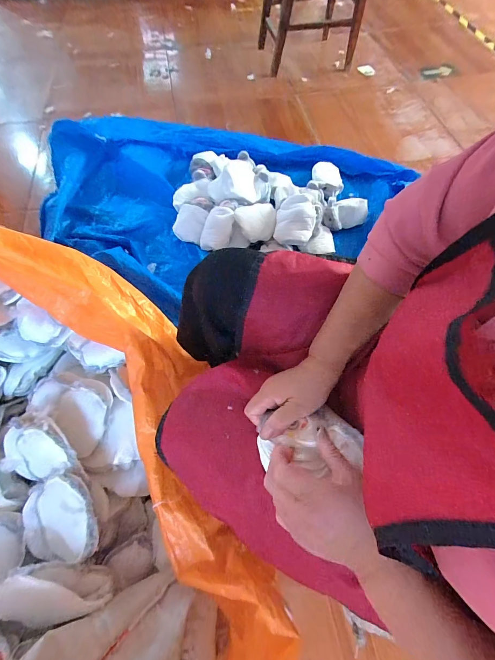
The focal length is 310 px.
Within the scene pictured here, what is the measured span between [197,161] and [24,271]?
2.584 ft

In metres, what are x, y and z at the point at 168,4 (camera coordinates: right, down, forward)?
(-0.432, -1.790, 1.704)

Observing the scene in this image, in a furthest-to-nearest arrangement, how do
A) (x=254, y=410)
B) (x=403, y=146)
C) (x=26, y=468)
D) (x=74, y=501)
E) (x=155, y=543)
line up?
(x=403, y=146) > (x=155, y=543) > (x=26, y=468) > (x=74, y=501) > (x=254, y=410)

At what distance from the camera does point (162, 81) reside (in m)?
1.569

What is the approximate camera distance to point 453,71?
1.597 m

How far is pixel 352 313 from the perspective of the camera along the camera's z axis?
379mm

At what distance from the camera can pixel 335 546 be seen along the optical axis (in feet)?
0.967

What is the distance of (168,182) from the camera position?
3.822ft

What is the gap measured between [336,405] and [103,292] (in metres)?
0.537

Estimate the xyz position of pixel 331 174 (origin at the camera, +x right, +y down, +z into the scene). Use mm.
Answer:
(310, -572, 1141)

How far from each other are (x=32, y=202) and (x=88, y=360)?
3.427 ft

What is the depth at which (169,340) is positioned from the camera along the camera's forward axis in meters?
0.725

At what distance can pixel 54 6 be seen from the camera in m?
1.799

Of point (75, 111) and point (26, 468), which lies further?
point (75, 111)

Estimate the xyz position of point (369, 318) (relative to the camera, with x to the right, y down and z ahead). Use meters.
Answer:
(0.148, -0.014, 0.376)

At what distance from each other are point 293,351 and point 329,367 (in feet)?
0.255

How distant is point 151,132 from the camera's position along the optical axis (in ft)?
3.950

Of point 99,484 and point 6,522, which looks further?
point 99,484

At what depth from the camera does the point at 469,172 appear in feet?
0.845

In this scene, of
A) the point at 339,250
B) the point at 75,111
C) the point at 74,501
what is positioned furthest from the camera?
the point at 75,111

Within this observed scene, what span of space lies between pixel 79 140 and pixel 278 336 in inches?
45.11

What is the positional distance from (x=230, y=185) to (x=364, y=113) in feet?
2.791
